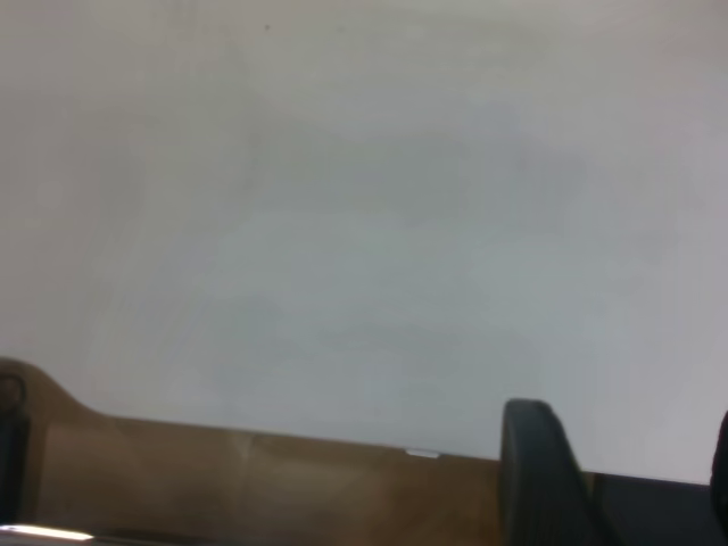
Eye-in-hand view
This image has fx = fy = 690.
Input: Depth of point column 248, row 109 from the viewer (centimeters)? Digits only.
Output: 43.6
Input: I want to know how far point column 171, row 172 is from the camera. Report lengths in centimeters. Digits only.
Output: 42.5
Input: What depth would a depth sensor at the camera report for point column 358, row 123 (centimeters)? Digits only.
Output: 43.6
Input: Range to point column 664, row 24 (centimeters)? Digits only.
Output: 45.6
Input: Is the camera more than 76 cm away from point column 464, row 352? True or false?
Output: False
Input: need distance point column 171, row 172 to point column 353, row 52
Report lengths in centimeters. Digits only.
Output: 13.9
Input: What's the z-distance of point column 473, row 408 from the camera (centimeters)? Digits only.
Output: 39.6
